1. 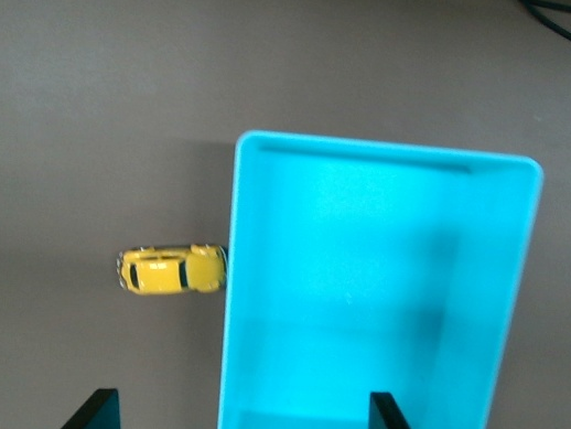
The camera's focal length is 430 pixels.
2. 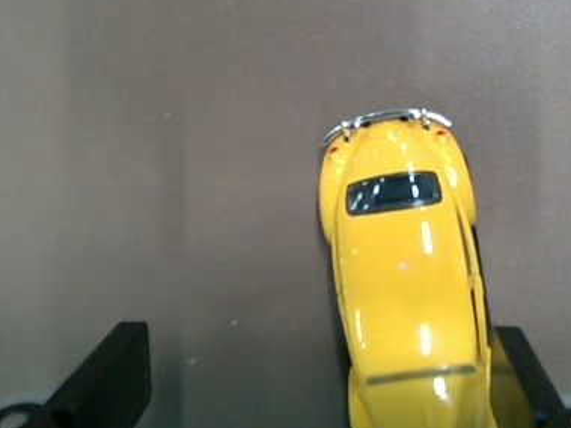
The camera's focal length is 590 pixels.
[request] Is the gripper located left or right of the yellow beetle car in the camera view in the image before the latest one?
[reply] Right
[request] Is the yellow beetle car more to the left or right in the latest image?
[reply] Right
